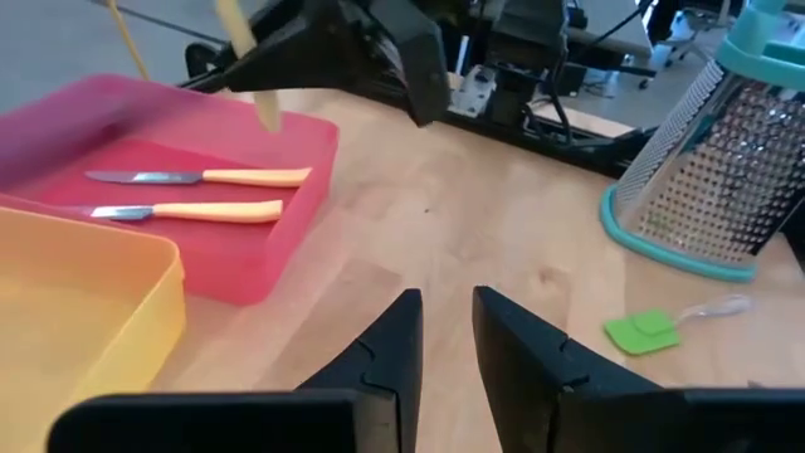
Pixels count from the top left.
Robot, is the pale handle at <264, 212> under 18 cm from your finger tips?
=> No.
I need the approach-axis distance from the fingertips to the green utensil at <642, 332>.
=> About 18.7 cm, forward only.
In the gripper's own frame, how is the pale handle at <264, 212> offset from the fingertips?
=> In the end effector's frame, the offset from the fingertips to the pale handle at <264, 212> is 14.0 cm to the left, 5.5 cm down and 25.7 cm forward.
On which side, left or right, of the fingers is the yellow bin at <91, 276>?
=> Left, no doubt.
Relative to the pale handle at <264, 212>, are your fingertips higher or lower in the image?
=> In the image, the fingertips appear lower than the pale handle at <264, 212>.
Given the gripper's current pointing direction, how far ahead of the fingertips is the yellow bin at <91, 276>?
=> 16.4 cm or so.
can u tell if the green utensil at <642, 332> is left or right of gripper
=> The answer is right.
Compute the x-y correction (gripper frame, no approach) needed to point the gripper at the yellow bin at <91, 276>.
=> The in-plane displacement from the gripper axis to the yellow bin at <91, 276> amounts to 23.7 cm to the left and 7.4 cm down.
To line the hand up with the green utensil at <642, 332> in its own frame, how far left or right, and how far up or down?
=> You'd move 18.3 cm to the right and 13.7 cm down.
